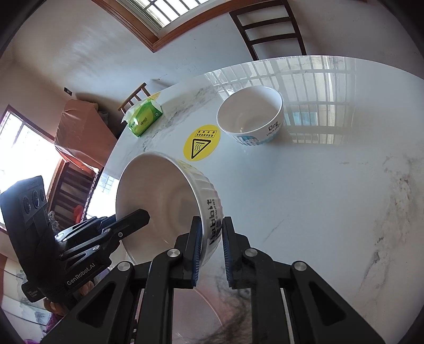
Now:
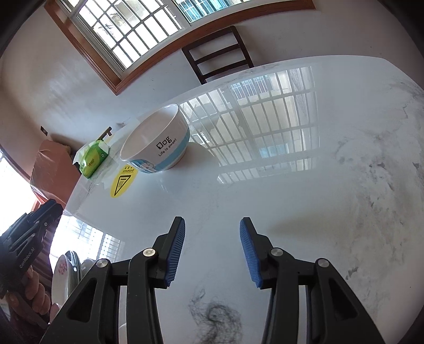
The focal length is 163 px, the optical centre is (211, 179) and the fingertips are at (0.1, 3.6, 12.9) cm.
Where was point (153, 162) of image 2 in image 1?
[259, 139]
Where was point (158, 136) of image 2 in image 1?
[271, 121]
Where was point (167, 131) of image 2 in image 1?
[277, 118]
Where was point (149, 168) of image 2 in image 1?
[253, 143]
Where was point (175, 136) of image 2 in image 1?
[280, 121]
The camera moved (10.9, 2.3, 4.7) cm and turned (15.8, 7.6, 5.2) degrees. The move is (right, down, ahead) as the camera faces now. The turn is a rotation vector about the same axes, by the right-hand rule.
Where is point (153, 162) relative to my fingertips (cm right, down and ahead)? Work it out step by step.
Match in image 1: (259, 139)
Lens distortion: too large to triangulate
Depth by eye ≈ 19.3 cm
Right of the camera ≈ -7.2 cm
Down from the camera ≈ -2.1 cm
Offset = (right, down, depth) − fingertips = (-7.2, -2.1, 19.3) − (0.1, 3.6, 12.9) = (-7.3, -5.7, 6.4) cm
Between the fingers? no
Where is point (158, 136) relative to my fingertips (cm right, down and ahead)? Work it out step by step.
Match in image 1: (271, 121)
Lens distortion: too large to triangulate
Depth by eye ≈ 17.4 cm
Right of the camera ≈ -6.0 cm
Down from the camera ≈ -4.9 cm
Offset = (right, down, depth) − fingertips = (-6.0, -4.9, 17.4) − (0.1, 3.6, 12.9) = (-6.1, -8.5, 4.5) cm
Between the fingers? no
